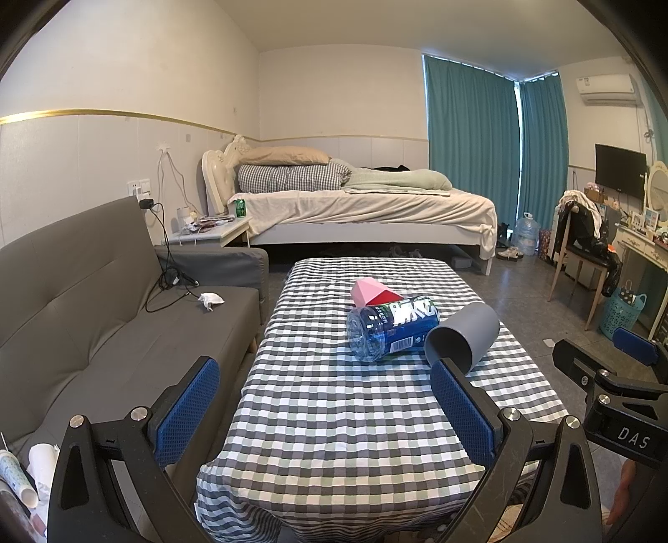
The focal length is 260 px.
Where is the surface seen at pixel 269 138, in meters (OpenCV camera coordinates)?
(-0.694, -1.872, 2.813)

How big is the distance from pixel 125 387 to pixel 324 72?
3590 millimetres

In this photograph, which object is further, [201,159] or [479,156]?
[479,156]

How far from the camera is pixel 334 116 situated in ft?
8.804

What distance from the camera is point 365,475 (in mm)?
175

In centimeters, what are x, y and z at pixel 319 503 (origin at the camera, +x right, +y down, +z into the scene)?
(-0.4, 17.5, 15.2)

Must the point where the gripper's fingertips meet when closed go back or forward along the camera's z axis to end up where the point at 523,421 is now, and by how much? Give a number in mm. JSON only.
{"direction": "back", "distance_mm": 73}

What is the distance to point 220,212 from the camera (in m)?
1.674

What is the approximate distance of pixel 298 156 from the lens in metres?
1.769

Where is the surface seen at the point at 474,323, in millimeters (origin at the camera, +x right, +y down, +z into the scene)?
(179, 44, 266)

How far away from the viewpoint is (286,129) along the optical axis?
2.768 m

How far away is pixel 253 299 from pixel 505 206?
377.6cm

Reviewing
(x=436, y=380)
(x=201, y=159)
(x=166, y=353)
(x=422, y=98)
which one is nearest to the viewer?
(x=436, y=380)

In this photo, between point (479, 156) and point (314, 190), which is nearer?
point (314, 190)

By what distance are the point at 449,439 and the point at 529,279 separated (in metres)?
2.241

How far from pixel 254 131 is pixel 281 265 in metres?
1.798

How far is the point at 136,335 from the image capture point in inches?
26.76

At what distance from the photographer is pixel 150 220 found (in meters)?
1.055

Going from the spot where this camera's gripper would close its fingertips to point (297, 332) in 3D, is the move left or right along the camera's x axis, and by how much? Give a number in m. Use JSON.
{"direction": "left", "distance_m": 0.039}

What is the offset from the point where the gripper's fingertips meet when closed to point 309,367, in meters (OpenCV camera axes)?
(-0.018, 0.067, 0.178)

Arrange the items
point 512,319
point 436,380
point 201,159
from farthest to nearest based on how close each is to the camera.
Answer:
1. point 201,159
2. point 512,319
3. point 436,380

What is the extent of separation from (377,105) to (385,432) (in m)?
3.434

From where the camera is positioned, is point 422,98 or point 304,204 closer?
point 304,204

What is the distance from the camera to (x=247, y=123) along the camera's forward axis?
2.328 meters

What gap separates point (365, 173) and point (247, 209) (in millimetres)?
1085

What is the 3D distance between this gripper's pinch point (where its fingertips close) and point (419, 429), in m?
0.167

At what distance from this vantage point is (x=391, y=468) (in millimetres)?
178
